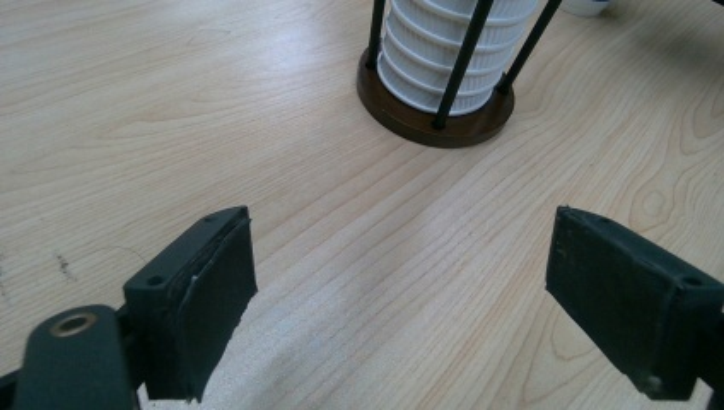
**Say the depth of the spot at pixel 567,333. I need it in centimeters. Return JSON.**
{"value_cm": 17}

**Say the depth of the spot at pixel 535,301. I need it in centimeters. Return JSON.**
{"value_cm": 18}

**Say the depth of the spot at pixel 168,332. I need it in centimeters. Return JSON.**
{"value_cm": 6}

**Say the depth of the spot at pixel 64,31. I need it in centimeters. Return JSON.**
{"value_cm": 24}

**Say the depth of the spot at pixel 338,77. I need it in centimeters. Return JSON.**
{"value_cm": 25}

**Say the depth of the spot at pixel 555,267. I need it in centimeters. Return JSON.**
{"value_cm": 10}

